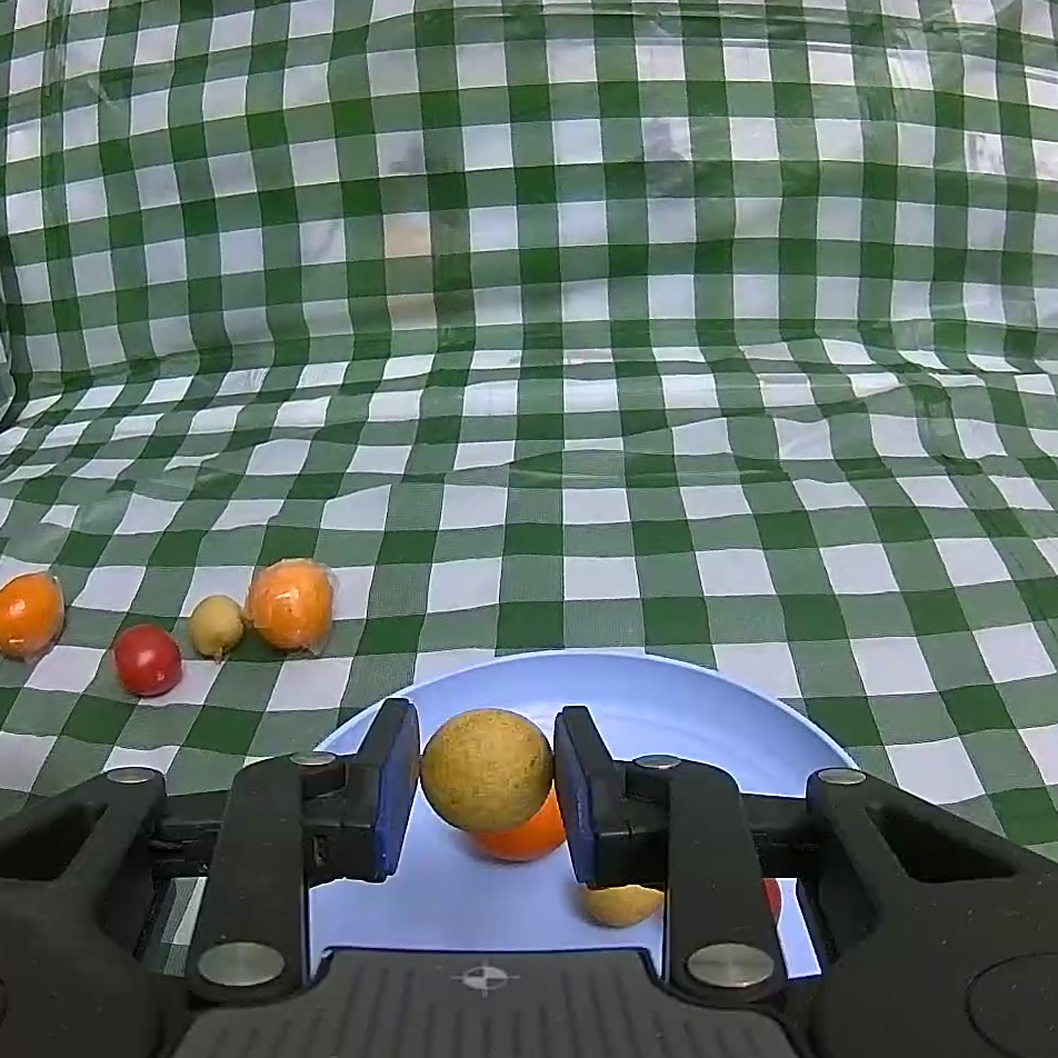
[request] Suppose the plastic-wrapped orange at (287, 608) is moved to where the small tan round fruit at (485, 764) now sits. Which way does it go in the image, right or left?
[reply] right
[request] If you cut the photo in half but wanted to keep the tomato at (146, 658), which half would you throw away, right or left?
[reply] right
[request] If the photo were rotated 90 degrees clockwise, would the small tan round fruit at (485, 764) appear above or below the plastic-wrapped orange at (287, 608)?
[reply] below
[request] Considering only the small tan round fruit at (485, 764) and the plastic-wrapped orange at (287, 608), is the plastic-wrapped orange at (287, 608) in the foreground or the background?
[reply] the background
